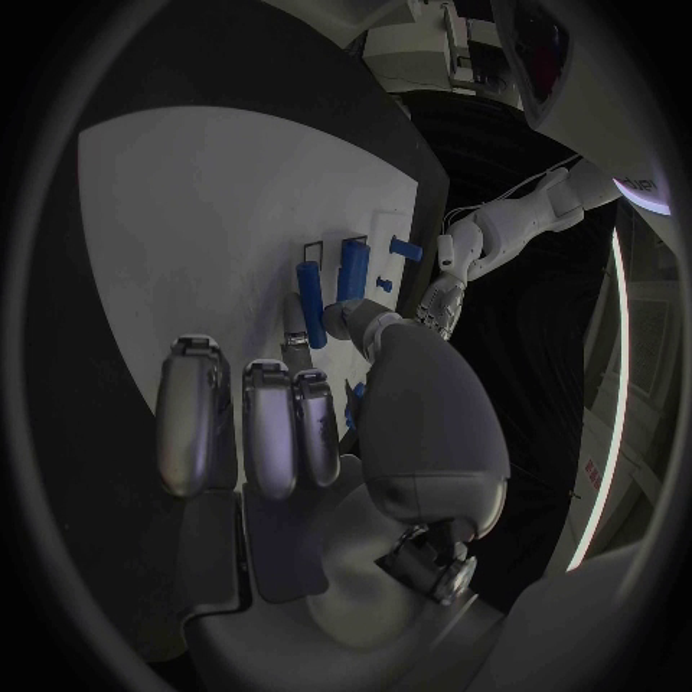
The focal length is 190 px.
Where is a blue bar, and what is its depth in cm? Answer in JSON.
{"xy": [353, 253], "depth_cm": 14.8}
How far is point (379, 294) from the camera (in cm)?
27.7
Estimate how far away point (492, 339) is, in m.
0.769
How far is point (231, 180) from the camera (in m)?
0.080
